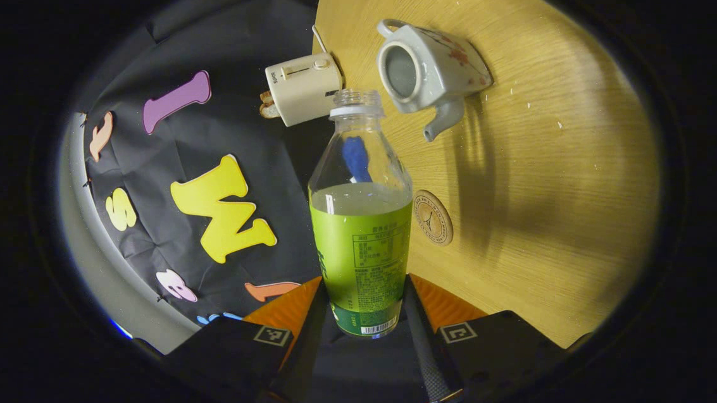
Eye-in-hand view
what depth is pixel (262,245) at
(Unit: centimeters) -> 60.6 centimeters, roughly.
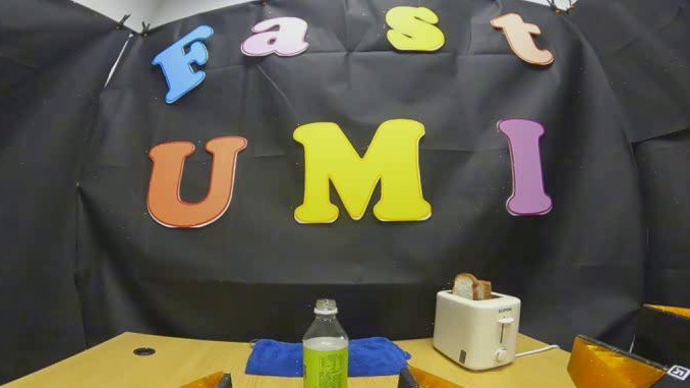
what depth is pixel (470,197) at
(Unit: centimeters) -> 80.0 centimeters, roughly.
